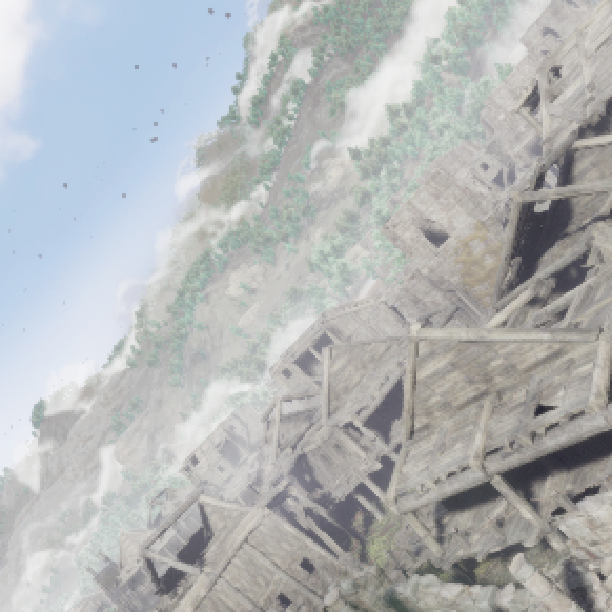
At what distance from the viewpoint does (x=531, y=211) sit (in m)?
31.8

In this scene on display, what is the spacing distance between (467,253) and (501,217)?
371cm

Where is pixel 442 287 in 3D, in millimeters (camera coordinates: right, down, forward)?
(10356, -1112, 56334)

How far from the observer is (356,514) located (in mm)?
43427

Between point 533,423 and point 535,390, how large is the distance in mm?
1318

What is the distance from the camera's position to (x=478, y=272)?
54.2 metres

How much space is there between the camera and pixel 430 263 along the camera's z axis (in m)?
55.9

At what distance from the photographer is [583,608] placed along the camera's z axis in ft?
49.0

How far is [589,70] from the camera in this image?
35.1m

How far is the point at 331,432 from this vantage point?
133 ft

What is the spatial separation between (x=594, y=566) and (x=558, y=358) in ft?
19.0

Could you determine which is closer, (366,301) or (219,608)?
(219,608)

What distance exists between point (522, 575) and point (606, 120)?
2498cm

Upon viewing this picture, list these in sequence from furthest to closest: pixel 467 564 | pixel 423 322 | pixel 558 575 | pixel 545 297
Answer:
pixel 423 322 → pixel 545 297 → pixel 467 564 → pixel 558 575

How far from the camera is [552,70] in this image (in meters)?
39.2

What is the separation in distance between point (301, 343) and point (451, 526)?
40738 millimetres

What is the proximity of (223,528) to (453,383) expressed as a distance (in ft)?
72.6

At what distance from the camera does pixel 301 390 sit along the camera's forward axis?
65.4 m

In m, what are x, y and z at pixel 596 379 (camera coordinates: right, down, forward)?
(7.14, 2.00, 18.28)

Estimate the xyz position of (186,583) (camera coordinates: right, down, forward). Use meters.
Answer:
(-6.73, 15.67, 35.69)

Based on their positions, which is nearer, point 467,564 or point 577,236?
point 467,564

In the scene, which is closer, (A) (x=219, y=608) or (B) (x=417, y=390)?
(B) (x=417, y=390)

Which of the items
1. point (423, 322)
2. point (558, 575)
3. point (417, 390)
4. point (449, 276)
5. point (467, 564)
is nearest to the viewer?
point (558, 575)
